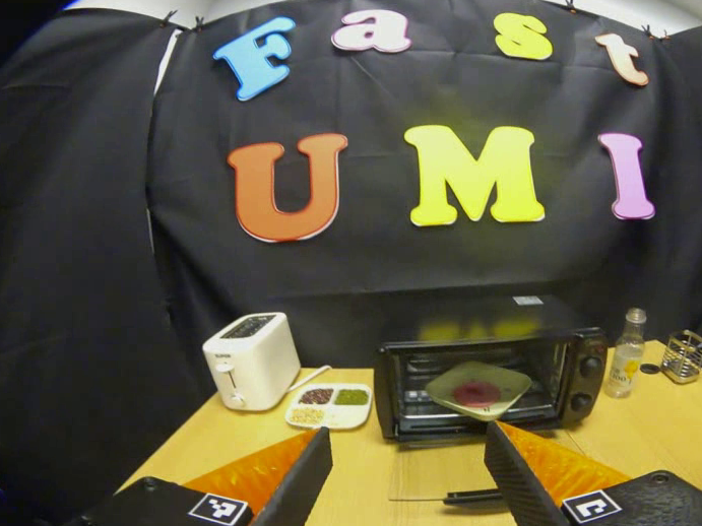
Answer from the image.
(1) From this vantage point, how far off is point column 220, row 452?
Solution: 39.3 cm
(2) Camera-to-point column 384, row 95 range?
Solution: 74.4 cm
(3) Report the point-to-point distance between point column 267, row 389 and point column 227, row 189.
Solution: 53.5 cm
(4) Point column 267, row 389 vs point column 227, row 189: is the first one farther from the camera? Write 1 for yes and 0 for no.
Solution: 0
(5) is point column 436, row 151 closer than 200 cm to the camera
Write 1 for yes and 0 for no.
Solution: 1
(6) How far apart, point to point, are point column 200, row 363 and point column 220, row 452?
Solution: 44.5 cm
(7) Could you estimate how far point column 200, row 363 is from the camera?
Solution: 78.6 cm
